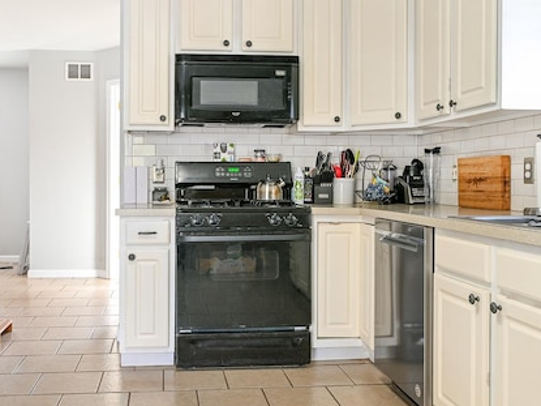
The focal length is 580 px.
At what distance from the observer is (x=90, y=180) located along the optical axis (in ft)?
20.7

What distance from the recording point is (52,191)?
6.25m

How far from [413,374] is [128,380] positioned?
1421 millimetres

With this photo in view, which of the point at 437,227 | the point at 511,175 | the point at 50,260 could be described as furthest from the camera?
the point at 50,260

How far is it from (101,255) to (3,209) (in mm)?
1819

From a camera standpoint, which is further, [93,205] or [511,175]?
[93,205]

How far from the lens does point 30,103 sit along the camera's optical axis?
6.17 meters

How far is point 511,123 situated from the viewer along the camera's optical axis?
9.80 ft

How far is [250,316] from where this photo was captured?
10.4 feet

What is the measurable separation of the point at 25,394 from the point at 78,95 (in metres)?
4.28

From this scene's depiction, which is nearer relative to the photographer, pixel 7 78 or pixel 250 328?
pixel 250 328

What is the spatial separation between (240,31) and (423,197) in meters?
1.50

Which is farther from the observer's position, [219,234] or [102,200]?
[102,200]

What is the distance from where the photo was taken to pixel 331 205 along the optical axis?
3.57 m

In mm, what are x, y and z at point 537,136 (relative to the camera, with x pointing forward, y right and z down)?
(2547, 1122, -279)

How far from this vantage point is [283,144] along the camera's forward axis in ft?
12.7

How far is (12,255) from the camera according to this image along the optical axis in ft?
23.7

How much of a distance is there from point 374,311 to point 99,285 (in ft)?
11.6

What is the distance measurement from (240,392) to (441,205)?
1.63m

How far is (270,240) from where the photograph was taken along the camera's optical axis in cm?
318

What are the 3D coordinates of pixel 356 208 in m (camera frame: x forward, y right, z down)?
(3.29, 0.48, 0.03)

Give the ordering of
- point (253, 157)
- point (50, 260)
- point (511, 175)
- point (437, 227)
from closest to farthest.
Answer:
1. point (437, 227)
2. point (511, 175)
3. point (253, 157)
4. point (50, 260)

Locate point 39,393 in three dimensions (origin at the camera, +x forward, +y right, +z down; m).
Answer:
(2.70, -1.12, 0.93)
